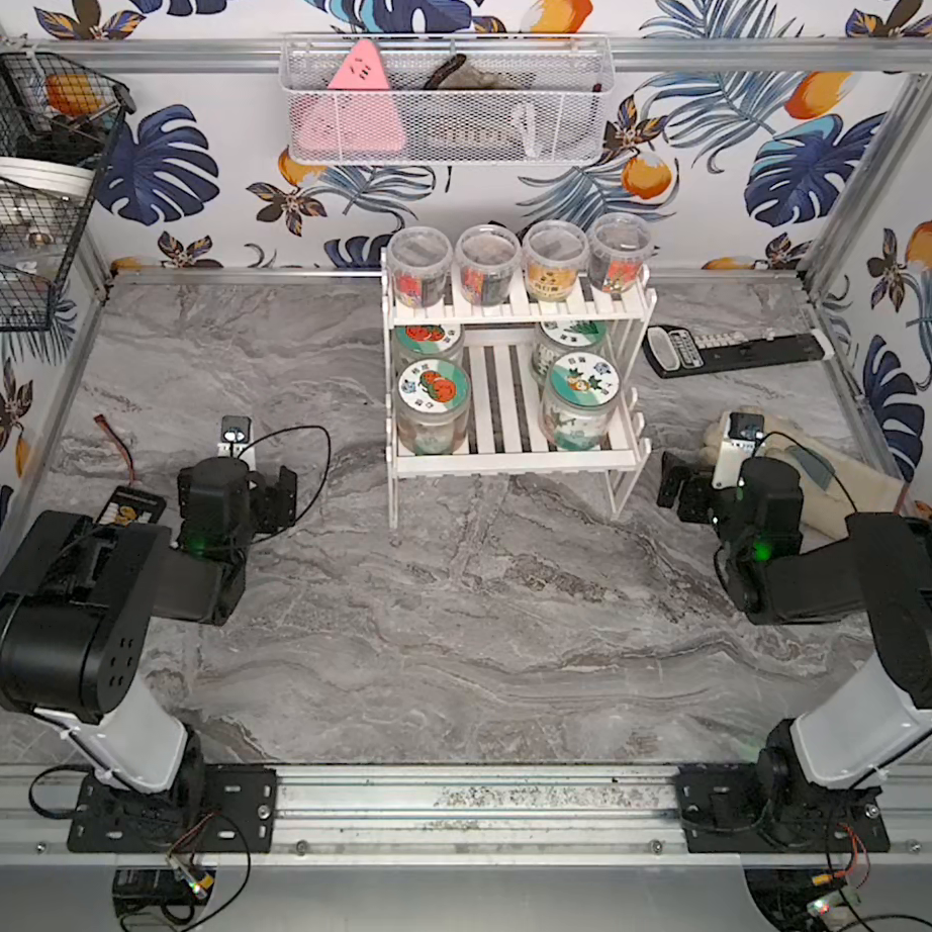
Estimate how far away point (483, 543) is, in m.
0.950
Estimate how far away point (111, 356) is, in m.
1.148
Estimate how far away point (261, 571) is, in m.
0.926
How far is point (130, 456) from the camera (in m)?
1.024
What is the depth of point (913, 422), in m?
1.045
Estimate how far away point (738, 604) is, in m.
0.743
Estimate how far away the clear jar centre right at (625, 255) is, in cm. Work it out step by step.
Endpoints: (625, 211), (625, 299)
Actual size: about 9.5 cm
Size in the image = 299 - 211 = 88 px
Focal length: about 750 px
Depth = focal length * actual size / size in the image = 750 * 9.5 / 88 = 81.0 cm
